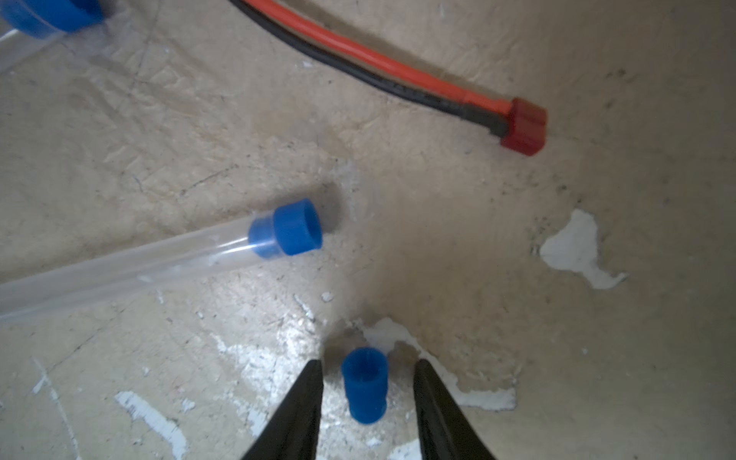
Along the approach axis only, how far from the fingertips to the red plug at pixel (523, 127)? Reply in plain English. The approach-axis offset between the TCP and the red plug at pixel (523, 127) is 1.7 cm.
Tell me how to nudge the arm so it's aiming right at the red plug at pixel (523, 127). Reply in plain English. Lining up the fingers on the red plug at pixel (523, 127) means moving them 4.5 cm to the right and 7.9 cm up.
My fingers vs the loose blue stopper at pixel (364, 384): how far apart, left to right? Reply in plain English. To line the gripper up with the loose blue stopper at pixel (364, 384), it needs to move 0.1 cm to the left.
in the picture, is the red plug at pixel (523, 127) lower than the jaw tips No.
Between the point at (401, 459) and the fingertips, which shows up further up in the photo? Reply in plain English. In the photo, the fingertips appear further up.
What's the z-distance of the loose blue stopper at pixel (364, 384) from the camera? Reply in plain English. From where the picture was taken, the loose blue stopper at pixel (364, 384) is about 8.5 cm away.
